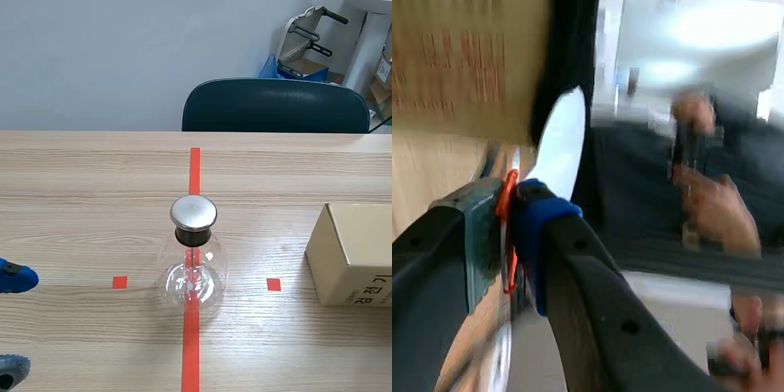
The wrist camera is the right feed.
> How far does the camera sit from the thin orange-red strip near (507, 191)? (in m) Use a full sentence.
Measured from the camera, the thin orange-red strip near (507, 191) is 0.108 m away.
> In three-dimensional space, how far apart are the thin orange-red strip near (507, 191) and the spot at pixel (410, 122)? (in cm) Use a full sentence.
The vector from the thin orange-red strip near (507, 191) to the spot at pixel (410, 122) has a length of 9.0 cm.
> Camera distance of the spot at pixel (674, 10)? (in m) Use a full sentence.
The z-distance from the camera to the spot at pixel (674, 10) is 2.538 m.
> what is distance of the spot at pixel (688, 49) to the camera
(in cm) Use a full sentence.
From the lens, the spot at pixel (688, 49) is about 271.7 cm away.
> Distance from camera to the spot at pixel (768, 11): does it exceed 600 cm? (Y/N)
N.
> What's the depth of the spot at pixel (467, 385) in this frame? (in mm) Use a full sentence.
The camera sees the spot at pixel (467, 385) at a depth of 533 mm.
